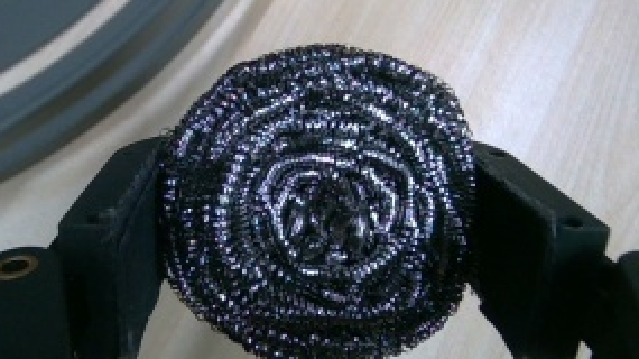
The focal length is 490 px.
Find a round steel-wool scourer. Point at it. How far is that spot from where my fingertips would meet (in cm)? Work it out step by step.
Where the fingertips would meet: pixel (306, 174), depth ≈ 11.4 cm
Round steel-wool scourer: pixel (319, 182), depth ≈ 8.1 cm
Forward = object depth - fingertip depth = 8.1 - 11.4 = -3.3 cm
Right of the fingertips ≈ 0.0 cm
Down from the fingertips ≈ -0.1 cm
Distance = √(forward² + right² + down²) = √((-3.3)² + 0.0² + (-0.1)²) = 3.3 cm
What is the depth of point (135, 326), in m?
0.075
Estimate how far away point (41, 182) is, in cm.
16.5
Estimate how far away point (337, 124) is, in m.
0.082
